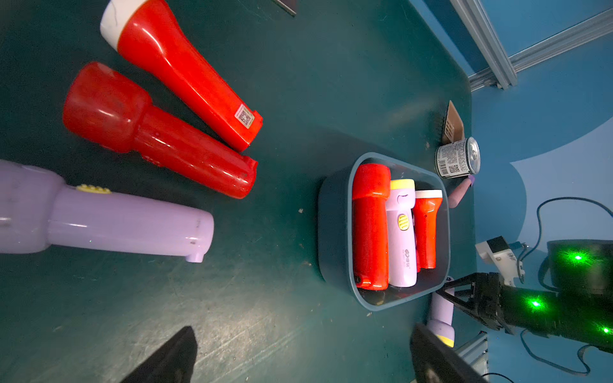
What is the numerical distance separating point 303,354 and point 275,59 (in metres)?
0.317

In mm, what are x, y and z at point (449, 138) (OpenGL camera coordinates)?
(331, 135, -483)

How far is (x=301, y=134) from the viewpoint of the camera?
0.260m

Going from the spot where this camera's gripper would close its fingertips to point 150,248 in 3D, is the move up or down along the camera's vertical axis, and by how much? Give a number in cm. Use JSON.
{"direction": "up", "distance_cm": 2.2}

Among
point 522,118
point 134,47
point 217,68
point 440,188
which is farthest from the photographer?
point 522,118

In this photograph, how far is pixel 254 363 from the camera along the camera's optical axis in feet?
0.696

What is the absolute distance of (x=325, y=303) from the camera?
27.0cm

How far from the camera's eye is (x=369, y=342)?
1.037 ft

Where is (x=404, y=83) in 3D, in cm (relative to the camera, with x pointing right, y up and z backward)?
(19.8, 21.5, -41.4)

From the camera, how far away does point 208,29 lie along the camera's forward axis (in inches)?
7.94

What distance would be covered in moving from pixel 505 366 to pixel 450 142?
58.6 cm

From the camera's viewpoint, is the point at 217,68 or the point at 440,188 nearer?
the point at 217,68

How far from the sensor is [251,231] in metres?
0.216

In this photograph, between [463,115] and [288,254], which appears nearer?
[288,254]

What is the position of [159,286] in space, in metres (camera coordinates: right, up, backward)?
(-0.114, -0.062, -0.170)

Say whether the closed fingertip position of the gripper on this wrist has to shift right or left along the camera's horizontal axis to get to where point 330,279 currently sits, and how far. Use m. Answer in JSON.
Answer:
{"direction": "right", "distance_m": 0.032}

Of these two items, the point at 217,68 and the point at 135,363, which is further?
the point at 217,68

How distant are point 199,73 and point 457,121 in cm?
58.4

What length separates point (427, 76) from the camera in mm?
477

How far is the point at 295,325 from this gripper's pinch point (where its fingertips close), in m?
0.167

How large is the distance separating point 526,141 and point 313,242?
2.232 ft

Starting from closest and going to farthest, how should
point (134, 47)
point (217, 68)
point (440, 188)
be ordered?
point (134, 47)
point (217, 68)
point (440, 188)

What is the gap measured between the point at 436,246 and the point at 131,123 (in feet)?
1.345

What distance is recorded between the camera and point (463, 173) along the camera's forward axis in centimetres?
45.3

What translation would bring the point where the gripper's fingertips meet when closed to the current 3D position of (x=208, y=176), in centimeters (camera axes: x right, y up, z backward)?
(-7.5, 6.9, -7.3)

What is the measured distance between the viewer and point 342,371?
0.282m

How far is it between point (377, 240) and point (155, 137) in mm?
207
